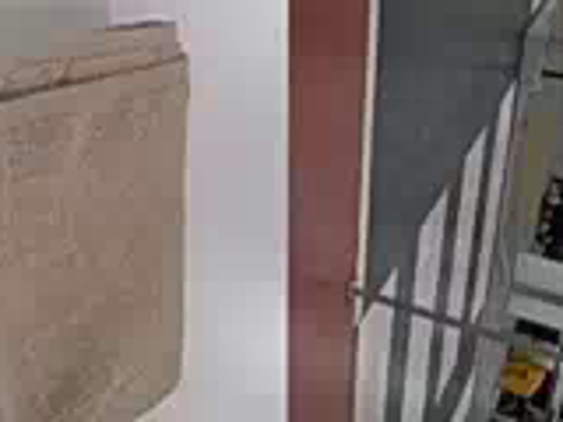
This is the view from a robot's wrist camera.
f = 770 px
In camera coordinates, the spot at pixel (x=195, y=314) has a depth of 0.5 metres.
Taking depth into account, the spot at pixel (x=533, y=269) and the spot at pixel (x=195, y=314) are 7.7 metres apart.
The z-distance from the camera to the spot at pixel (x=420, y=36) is 3.9 metres.
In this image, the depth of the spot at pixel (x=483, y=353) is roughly 8.0 metres.
